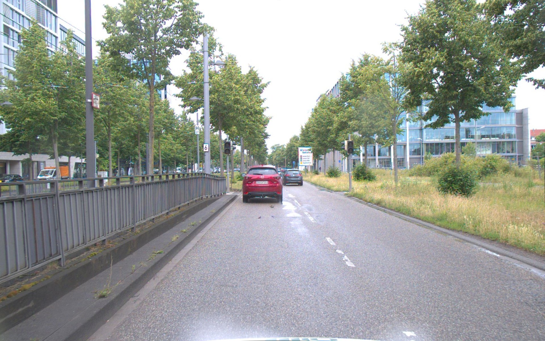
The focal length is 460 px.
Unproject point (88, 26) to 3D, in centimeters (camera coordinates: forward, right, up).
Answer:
(649, -266, 190)

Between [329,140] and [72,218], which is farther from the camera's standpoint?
[329,140]

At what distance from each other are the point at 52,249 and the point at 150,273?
1498mm

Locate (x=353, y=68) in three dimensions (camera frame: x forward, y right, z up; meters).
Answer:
(41.09, 6.85, 8.46)

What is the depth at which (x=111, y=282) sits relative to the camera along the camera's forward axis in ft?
17.9

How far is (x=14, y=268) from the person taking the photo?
428cm

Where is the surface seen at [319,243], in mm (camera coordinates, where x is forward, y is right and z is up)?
(9443, 882, -1494)

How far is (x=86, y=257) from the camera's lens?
580cm

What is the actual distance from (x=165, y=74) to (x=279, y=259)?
6.56 m

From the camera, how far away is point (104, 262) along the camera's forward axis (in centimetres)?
600

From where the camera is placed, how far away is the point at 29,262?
4.55 m

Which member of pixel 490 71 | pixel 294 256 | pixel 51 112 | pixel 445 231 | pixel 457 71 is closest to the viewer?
pixel 294 256

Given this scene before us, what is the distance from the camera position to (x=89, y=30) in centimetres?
643

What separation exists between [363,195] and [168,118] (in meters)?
42.3

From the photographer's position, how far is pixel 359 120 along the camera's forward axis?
132ft

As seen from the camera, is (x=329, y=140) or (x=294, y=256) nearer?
(x=294, y=256)

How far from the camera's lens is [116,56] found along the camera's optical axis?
39.0 feet

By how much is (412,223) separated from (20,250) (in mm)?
10741

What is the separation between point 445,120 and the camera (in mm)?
23638

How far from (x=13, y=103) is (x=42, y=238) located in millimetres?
27317

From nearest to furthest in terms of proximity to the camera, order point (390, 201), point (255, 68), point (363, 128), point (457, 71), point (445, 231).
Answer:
point (445, 231), point (390, 201), point (457, 71), point (255, 68), point (363, 128)

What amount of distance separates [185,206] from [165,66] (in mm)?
3810

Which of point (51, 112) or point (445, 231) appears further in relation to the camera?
point (51, 112)
